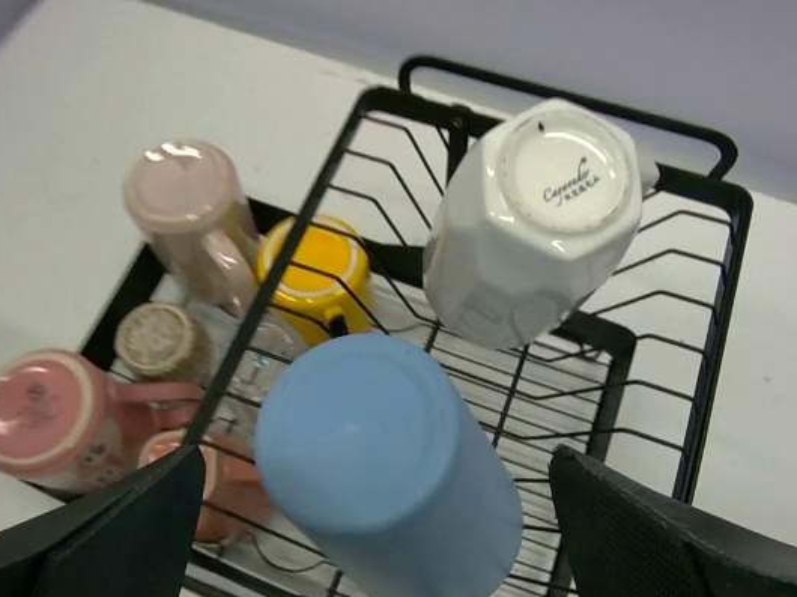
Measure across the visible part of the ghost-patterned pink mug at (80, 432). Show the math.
Physical size ≈ 8.4 cm
Opposite edges: (66, 490), (97, 369)
Apparent size = sqrt((97 - 66)^2 + (490 - 369)^2) = 125 px
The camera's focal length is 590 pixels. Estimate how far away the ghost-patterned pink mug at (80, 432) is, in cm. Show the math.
Depth = focal length * physical size / apparent size = 590 * 8.4 / 125 = 39.6 cm
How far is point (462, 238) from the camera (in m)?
0.231
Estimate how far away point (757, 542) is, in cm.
8.5
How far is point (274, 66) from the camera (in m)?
0.661
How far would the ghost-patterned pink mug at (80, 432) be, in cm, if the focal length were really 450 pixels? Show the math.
Depth = focal length * physical size / apparent size = 450 * 8.4 / 125 = 30.2 cm
